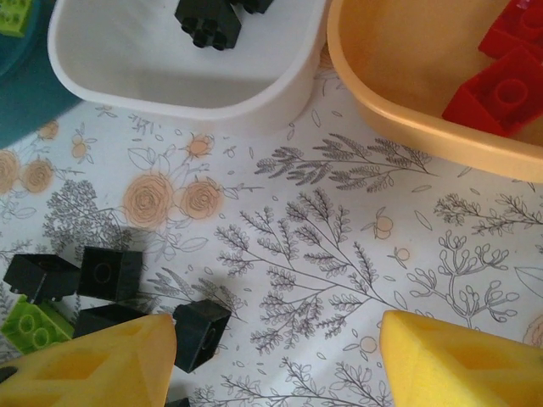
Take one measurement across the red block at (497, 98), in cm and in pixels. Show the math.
Real size ≈ 3.2 cm
Edges: (479, 72), (518, 129)
Size in pixels = sqrt((518 - 479)^2 + (129 - 72)^2) = 69 px
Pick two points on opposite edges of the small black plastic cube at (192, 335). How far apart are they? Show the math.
Real size ≈ 3.9 cm
Edges: (179, 366), (208, 300)
Size in pixels = sqrt((208 - 179)^2 + (366 - 300)^2) = 72 px
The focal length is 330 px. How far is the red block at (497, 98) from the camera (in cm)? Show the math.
Distance = focal length * real size / size in pixels = 330 * 3.2 / 69 = 15.3 cm
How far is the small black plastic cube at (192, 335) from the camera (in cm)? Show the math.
Distance = focal length * real size / size in pixels = 330 * 3.9 / 72 = 17.9 cm
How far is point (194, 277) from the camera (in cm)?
21.9
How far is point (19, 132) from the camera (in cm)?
25.9
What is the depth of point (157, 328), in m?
0.082
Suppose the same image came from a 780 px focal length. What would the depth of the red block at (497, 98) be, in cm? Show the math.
Distance = focal length * real size / size in pixels = 780 * 3.2 / 69 = 36.2 cm
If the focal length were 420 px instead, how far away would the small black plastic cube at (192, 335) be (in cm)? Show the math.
Distance = focal length * real size / size in pixels = 420 * 3.9 / 72 = 22.8 cm
